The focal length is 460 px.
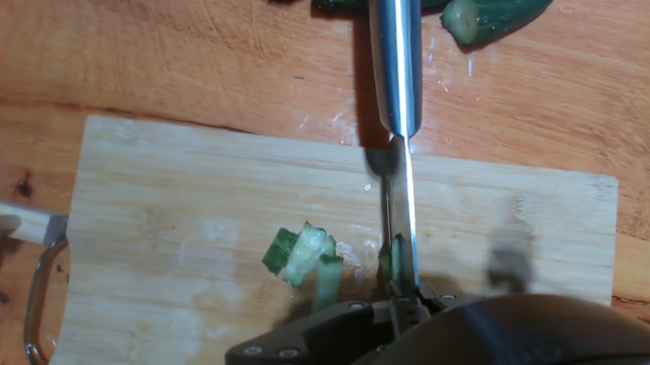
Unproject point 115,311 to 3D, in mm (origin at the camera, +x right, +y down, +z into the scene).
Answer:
(-132, 78, 282)

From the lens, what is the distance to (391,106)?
0.198 meters

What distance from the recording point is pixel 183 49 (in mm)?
313

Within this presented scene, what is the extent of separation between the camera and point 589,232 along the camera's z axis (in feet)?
0.904

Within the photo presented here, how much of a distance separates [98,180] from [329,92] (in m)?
0.159

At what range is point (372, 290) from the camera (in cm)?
27.7

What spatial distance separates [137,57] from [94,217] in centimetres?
11.1

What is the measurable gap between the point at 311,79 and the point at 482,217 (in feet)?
0.465

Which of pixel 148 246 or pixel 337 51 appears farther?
pixel 337 51

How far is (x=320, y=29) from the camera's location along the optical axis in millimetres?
311

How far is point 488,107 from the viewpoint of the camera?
0.301m

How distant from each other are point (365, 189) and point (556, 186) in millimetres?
116

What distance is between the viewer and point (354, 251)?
27.9 cm

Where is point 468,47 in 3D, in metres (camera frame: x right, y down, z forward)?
(0.091, -0.091, 0.306)

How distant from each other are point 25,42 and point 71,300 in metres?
0.181

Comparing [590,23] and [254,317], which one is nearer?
[254,317]

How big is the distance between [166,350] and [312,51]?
211 millimetres

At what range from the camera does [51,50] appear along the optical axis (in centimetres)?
31.7

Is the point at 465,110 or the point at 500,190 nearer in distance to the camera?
the point at 500,190

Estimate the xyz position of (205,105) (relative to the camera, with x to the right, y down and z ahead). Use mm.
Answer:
(-85, -53, 309)

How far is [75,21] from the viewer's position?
0.318 m
